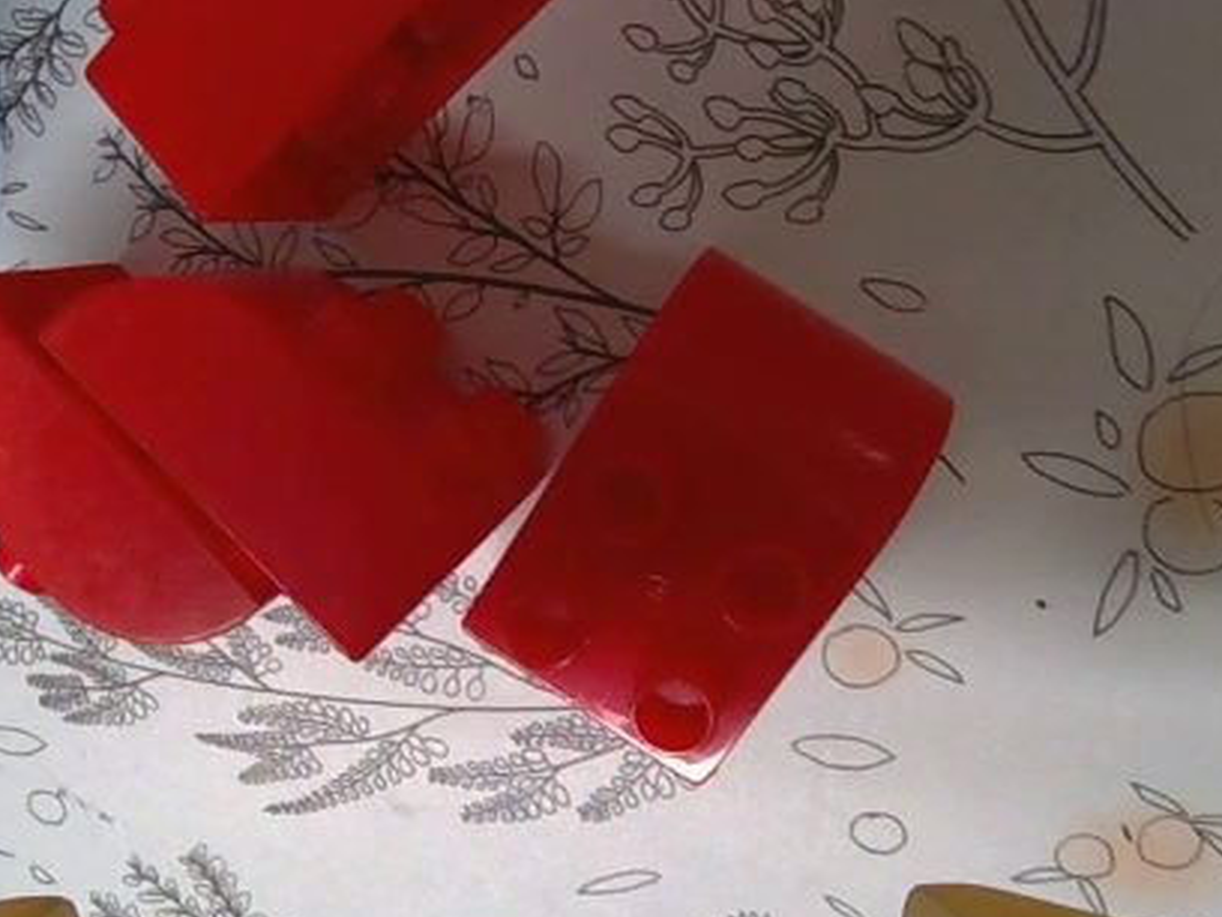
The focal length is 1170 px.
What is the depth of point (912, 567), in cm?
13.3
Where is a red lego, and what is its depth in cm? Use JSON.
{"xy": [759, 448], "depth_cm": 11.7}
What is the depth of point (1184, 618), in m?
0.127
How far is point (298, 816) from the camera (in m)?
0.162
